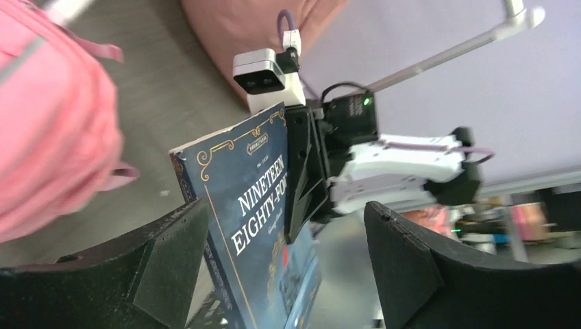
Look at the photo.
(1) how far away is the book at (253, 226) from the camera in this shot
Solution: 214 millimetres
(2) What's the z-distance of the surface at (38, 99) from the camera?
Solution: 333 millimetres
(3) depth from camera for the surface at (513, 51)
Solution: 634 millimetres
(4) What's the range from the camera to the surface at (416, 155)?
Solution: 446 millimetres
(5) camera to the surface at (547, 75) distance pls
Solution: 628 millimetres
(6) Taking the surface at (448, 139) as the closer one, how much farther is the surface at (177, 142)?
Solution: 104 millimetres
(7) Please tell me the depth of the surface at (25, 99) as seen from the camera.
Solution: 324 millimetres
